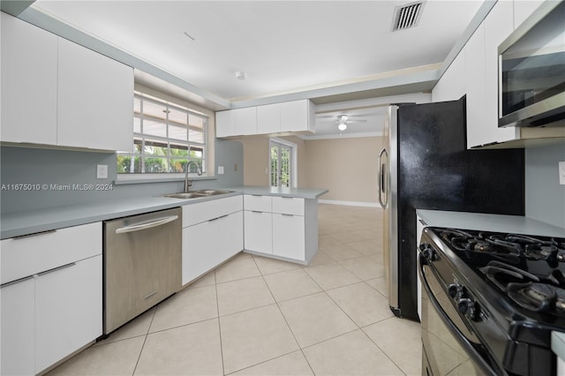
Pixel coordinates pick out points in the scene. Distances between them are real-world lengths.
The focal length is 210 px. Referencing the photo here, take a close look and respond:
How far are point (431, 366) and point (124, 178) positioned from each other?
9.19ft

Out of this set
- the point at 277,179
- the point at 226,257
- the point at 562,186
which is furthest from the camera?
the point at 277,179

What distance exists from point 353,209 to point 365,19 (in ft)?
17.7

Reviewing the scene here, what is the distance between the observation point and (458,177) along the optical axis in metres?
1.54

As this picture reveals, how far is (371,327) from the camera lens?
1.58 m

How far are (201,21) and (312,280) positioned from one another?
2703mm

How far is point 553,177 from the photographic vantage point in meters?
1.18

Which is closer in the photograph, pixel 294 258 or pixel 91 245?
pixel 91 245

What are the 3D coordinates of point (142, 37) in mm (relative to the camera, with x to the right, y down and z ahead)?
(-1365, -1469, 2074)

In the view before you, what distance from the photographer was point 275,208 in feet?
8.78

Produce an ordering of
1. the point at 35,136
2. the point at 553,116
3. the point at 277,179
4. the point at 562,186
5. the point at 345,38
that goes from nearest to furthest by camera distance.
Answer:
the point at 553,116, the point at 562,186, the point at 35,136, the point at 345,38, the point at 277,179

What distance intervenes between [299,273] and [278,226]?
60cm

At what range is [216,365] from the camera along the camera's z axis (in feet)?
4.13

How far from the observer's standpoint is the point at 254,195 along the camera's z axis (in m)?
2.79

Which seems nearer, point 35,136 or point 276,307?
point 35,136

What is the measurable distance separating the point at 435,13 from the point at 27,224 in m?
3.17

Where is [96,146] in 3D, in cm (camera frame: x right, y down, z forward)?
(-143, -32, 164)

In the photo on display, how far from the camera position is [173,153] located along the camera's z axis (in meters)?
2.83

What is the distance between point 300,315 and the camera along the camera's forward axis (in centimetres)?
171

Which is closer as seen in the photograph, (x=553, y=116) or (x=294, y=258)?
(x=553, y=116)

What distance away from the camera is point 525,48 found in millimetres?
894

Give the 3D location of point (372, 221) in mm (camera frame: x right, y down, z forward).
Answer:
(2129, 787, 5051)

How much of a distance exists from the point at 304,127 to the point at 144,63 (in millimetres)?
1842
